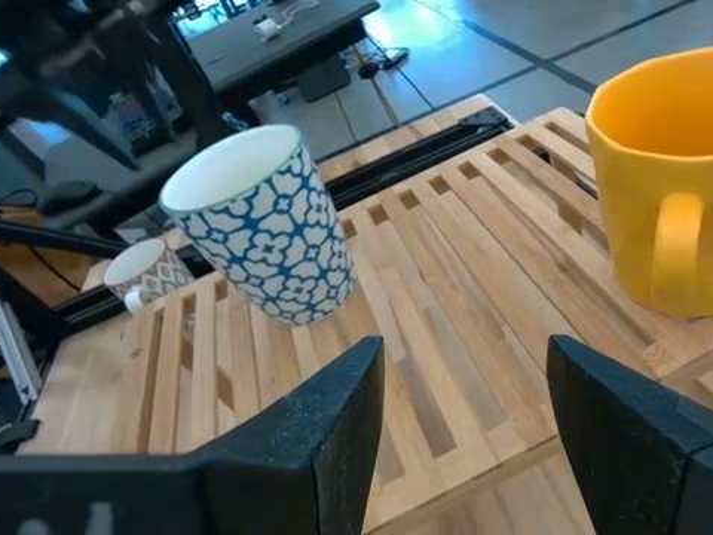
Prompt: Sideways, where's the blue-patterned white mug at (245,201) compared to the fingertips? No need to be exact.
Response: About 10 centimeters to the left.

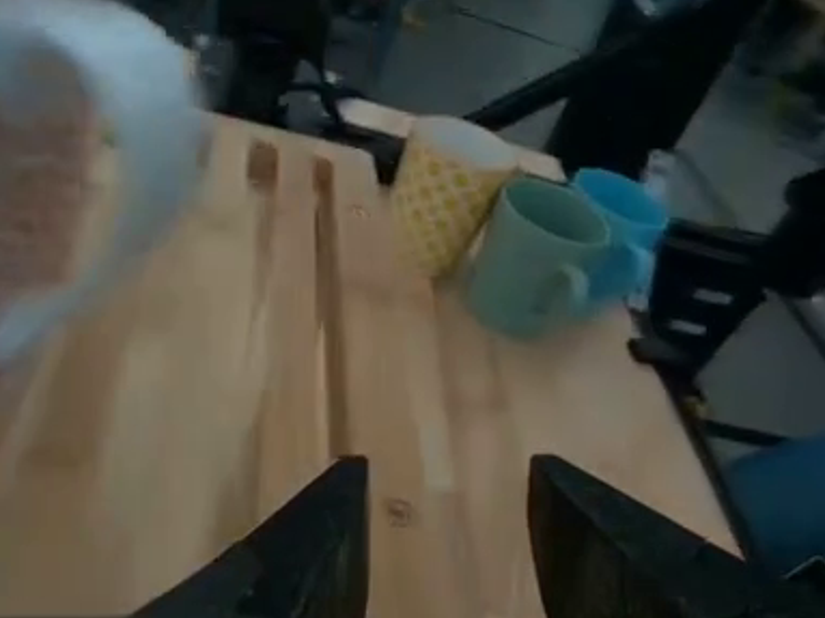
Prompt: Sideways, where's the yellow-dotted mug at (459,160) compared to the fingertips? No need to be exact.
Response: About 3 centimeters to the right.

